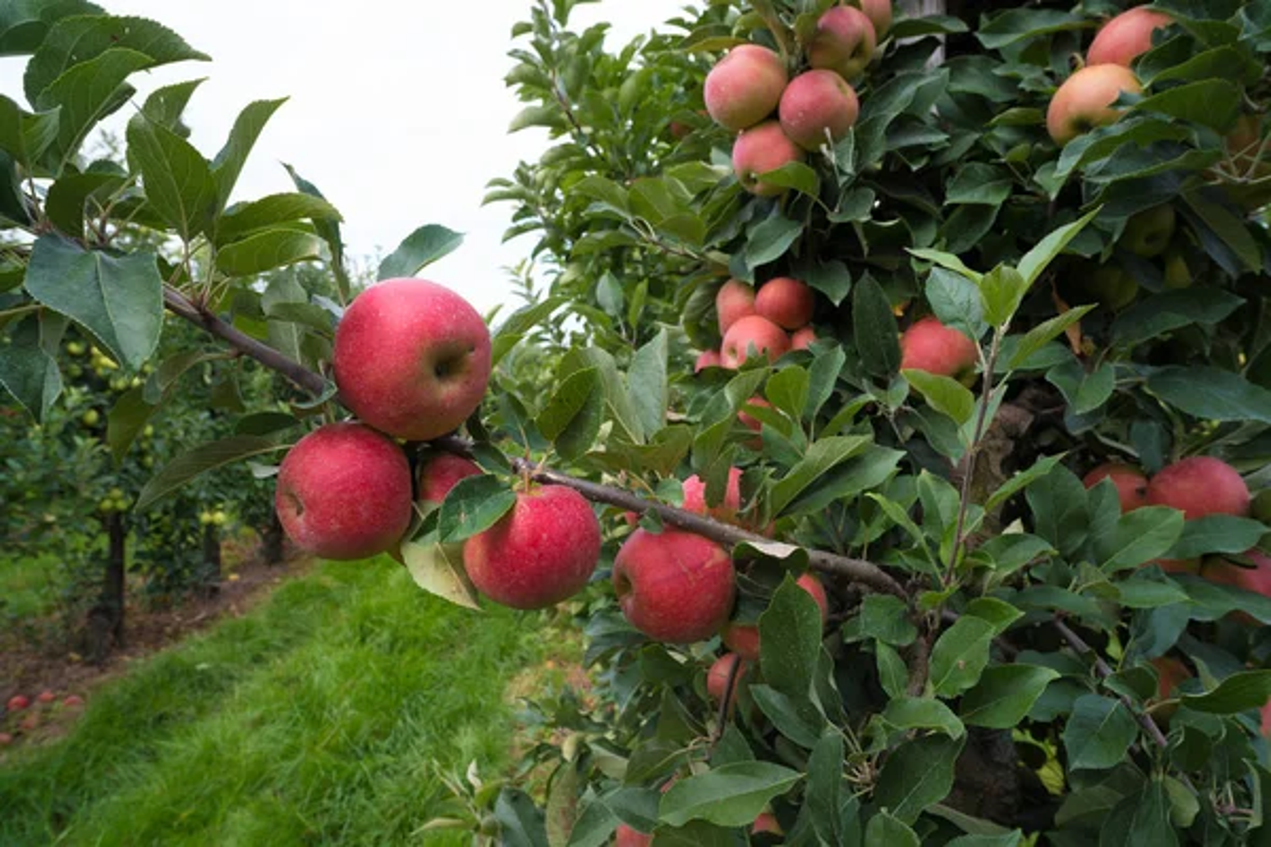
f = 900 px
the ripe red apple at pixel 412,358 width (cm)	7.8
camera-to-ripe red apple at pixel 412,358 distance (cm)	41.6
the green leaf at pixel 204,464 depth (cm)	44.7
